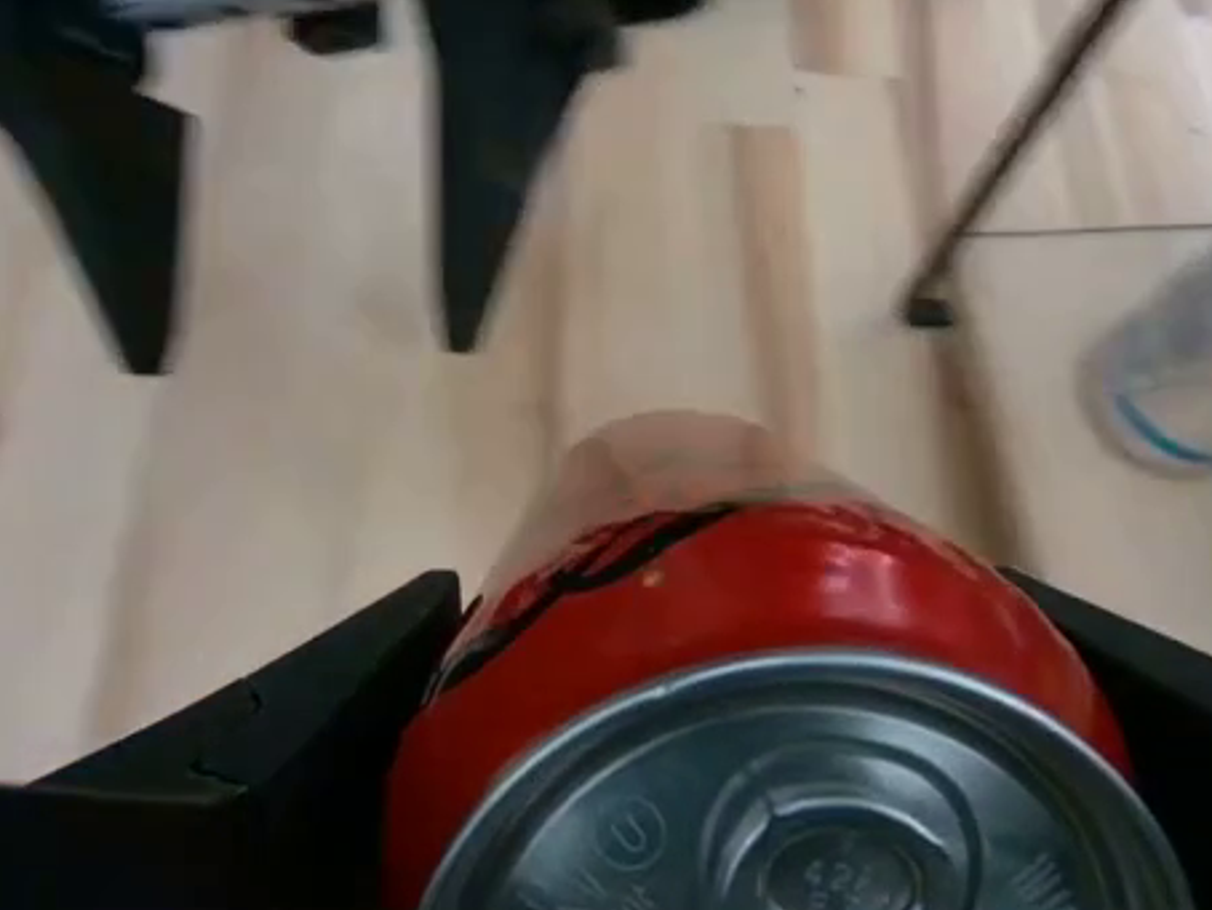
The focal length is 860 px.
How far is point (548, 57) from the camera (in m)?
0.176
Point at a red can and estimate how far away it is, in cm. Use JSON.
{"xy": [764, 727], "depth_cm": 5.9}
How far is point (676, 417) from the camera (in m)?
0.301
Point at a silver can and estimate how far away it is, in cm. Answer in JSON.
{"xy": [799, 791], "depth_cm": 5.9}
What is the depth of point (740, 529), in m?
0.067
